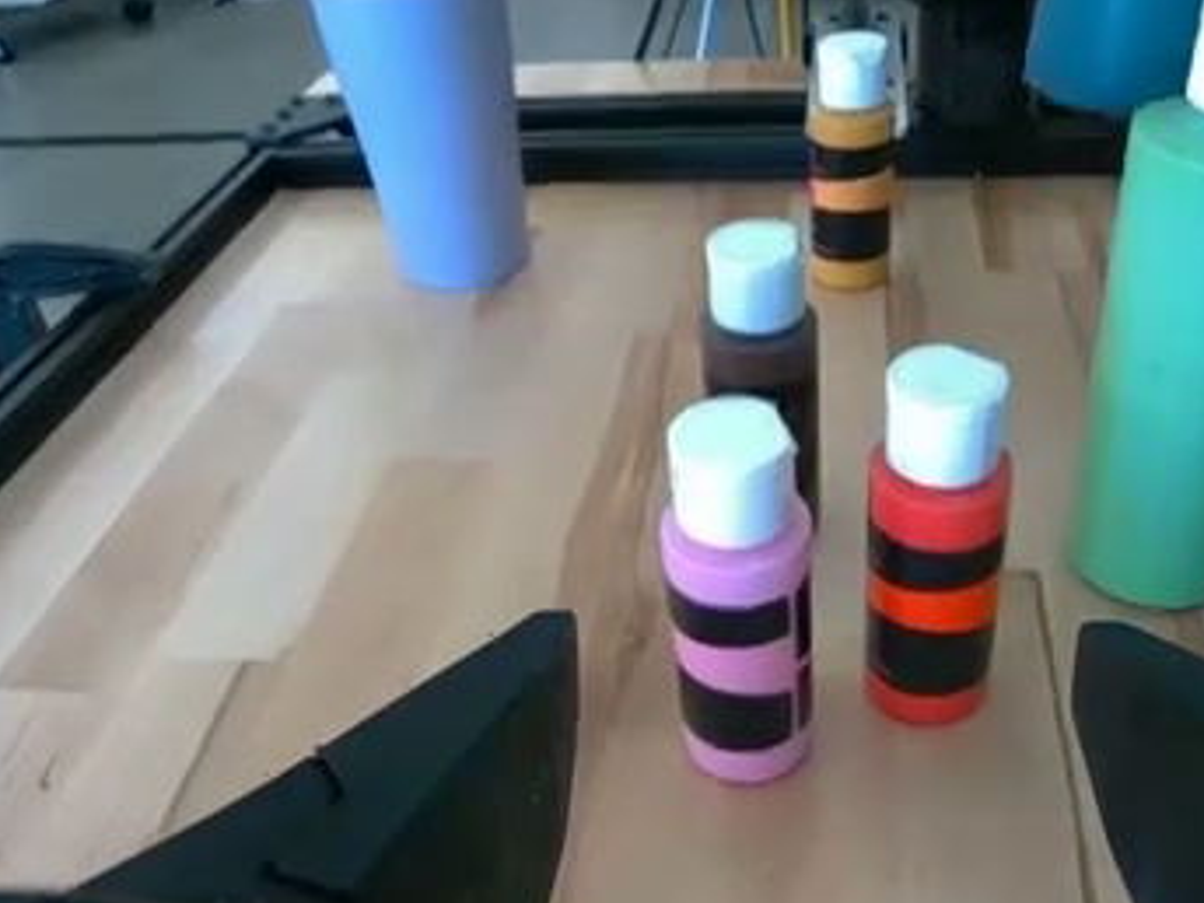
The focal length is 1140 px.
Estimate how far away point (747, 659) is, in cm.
25.7
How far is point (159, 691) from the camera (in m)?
0.32
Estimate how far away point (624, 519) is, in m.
0.37
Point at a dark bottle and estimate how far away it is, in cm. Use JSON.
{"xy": [761, 320], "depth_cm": 30.7}
